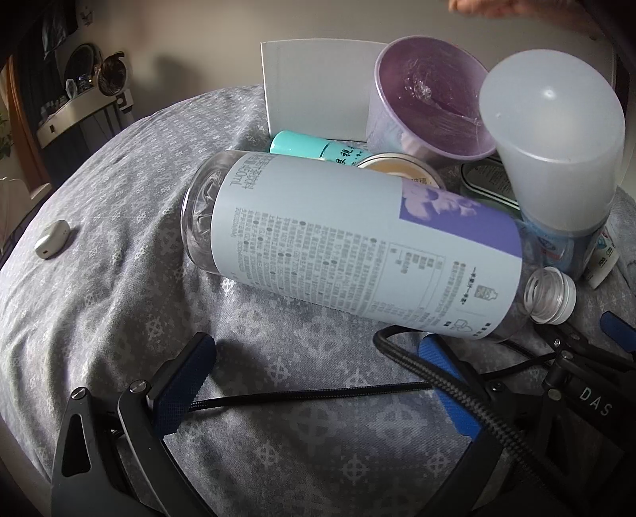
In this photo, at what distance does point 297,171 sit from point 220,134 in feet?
0.838

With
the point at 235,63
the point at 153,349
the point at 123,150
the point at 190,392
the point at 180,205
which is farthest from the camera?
the point at 235,63

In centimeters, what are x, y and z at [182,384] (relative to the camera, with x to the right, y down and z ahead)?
(-4.8, 4.4, 7.0)

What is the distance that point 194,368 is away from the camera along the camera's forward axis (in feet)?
0.264

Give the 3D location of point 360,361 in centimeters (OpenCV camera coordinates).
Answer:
(2.0, 4.3, 9.7)

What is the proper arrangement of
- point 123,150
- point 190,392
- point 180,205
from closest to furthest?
point 190,392, point 180,205, point 123,150

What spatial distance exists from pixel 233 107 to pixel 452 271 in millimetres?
434

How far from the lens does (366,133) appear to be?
0.217 m

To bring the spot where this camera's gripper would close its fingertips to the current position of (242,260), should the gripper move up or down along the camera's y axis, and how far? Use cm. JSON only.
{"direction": "up", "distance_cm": 3.5}

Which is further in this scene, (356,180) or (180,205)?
(180,205)

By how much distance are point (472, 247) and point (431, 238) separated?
1.5cm

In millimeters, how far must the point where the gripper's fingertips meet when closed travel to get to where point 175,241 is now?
103

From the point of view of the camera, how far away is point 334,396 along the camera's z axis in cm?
8.7

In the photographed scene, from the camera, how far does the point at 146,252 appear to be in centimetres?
12.9

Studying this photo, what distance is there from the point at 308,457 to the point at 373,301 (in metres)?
0.065

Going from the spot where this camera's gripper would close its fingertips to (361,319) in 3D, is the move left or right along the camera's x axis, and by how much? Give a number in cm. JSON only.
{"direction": "right", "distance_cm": 2.2}

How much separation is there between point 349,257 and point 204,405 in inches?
3.31

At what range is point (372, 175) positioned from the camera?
3.19 inches

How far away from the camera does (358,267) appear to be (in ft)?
0.242

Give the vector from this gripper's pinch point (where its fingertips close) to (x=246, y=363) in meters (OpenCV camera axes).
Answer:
(-0.030, 0.009, -0.034)

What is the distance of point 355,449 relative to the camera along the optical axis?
0.237ft

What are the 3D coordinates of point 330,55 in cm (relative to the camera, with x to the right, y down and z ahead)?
(1.4, -18.2, 15.7)

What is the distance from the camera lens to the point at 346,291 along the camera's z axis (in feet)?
0.259

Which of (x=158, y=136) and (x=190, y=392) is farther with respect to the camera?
(x=158, y=136)

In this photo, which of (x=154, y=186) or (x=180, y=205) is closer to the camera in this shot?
(x=180, y=205)

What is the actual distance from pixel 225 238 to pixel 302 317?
5.2 centimetres

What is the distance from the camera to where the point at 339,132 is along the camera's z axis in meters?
0.221
